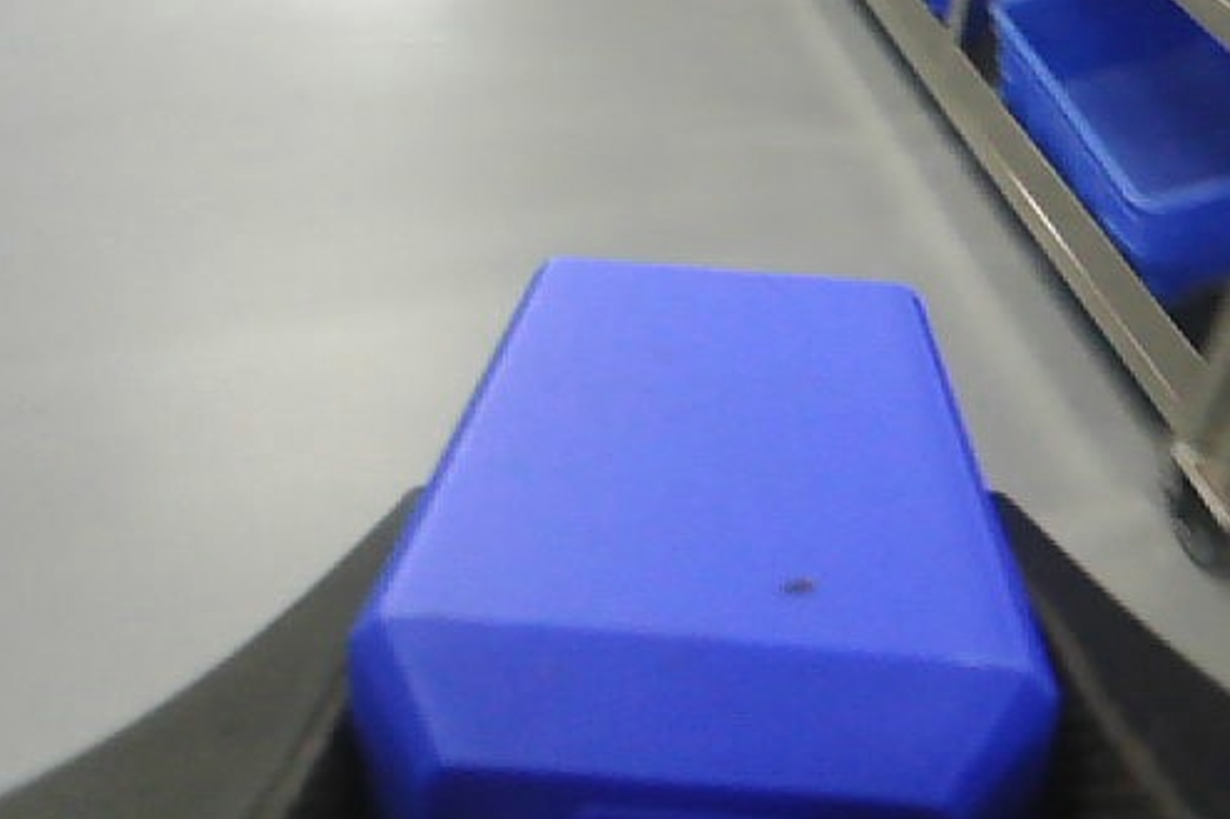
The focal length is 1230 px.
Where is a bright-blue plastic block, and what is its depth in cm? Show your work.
Location: (698, 648)
Edges: (379, 586), (1019, 586)
Size in the image = 1019 - 379 = 640 px
Actual size: about 4.7 cm
Depth = focal length * actual size / size in the image = 1230 * 4.7 / 640 = 9.0 cm
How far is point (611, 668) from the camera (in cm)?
8.3
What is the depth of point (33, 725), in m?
1.134
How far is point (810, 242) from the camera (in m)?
1.662
